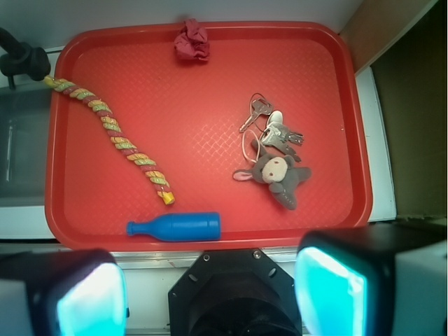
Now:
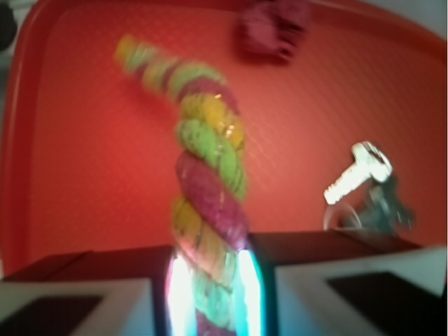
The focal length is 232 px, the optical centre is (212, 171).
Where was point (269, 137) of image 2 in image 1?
[201, 103]
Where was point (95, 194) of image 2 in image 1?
[106, 148]
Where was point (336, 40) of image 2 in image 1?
[231, 46]
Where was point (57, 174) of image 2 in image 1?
[83, 140]
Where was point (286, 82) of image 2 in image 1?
[206, 72]
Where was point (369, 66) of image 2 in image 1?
[253, 56]
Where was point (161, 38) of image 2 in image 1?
[135, 60]
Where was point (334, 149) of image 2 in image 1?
[240, 104]
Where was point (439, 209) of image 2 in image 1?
[322, 130]
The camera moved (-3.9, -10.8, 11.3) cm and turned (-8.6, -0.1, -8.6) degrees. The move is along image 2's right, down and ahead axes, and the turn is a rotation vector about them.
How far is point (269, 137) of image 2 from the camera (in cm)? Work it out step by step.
In image 1: (201, 103)
Lens distortion: small
Corrected for the turn = (201, 103) rotated by (8.6, 0.1, 8.6) degrees = (214, 62)
Disparity in y = 62 - 137 = -75 px
Pixels from centre = 62 - 171 = -109 px
Depth = (focal length × move down - pixels from centre × move ahead) / disparity = (232 × (-10.8) - (-109) × 11.3) / (-75) = (-2505.6 - (-1231.7)) / (-75) = -1273.9 / (-75) = 17.0 cm
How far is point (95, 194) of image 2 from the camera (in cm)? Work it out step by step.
In image 1: (106, 148)
Lens distortion: small
Corrected for the turn = (106, 148) rotated by (8.6, 0.1, 8.6) degrees = (111, 96)
Disparity in y = 96 - 194 = -98 px
Pixels from centre = 96 - 171 = -75 px
Depth = (focal length × move down - pixels from centre × move ahead) / disparity = (232 × (-10.8) - (-75) × 11.3) / (-98) = (-2505.6 - (-847.5)) / (-98) = -1658.1 / (-98) = 16.9 cm
